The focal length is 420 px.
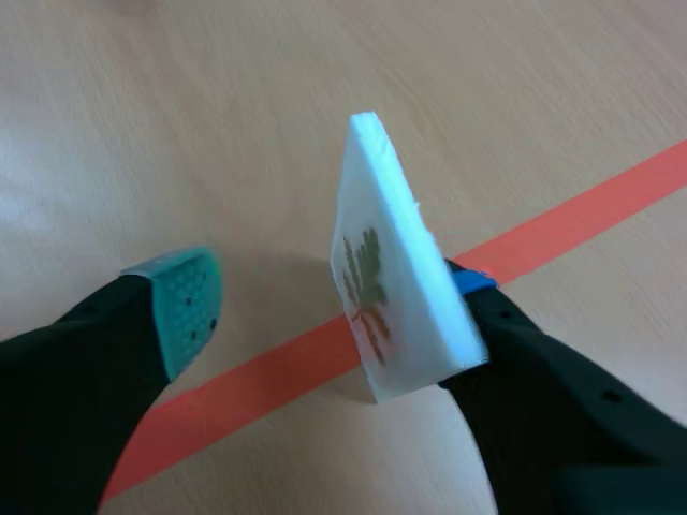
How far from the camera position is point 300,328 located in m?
0.17

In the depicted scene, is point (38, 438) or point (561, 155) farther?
point (561, 155)

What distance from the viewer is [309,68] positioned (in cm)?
22.4

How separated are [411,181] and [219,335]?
0.363 ft

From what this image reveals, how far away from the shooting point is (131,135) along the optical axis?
19.9 cm

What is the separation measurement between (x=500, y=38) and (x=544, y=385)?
9.14 inches

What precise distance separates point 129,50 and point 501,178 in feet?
0.67

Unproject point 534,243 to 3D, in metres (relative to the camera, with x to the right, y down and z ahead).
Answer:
(0.085, -0.006, 0.193)

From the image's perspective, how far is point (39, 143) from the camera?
19.4cm

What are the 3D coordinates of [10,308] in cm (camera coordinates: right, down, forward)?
(-13.5, 2.1, 16.4)

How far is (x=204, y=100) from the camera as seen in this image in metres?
0.21

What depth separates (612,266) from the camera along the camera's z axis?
0.628ft

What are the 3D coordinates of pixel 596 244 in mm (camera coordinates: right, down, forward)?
(116, -5, 195)

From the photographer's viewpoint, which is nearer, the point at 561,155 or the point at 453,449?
the point at 453,449

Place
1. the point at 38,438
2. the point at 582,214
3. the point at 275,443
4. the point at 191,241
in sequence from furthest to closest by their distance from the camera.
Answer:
1. the point at 582,214
2. the point at 191,241
3. the point at 275,443
4. the point at 38,438

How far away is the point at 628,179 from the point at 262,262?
0.19 m

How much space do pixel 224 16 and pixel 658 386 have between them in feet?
0.92

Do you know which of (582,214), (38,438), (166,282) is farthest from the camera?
(582,214)

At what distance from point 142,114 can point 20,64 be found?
71 millimetres

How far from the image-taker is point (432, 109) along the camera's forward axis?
0.718 feet

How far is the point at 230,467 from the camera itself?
0.489ft

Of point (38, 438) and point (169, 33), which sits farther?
point (169, 33)

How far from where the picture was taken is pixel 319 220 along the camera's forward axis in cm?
19.0
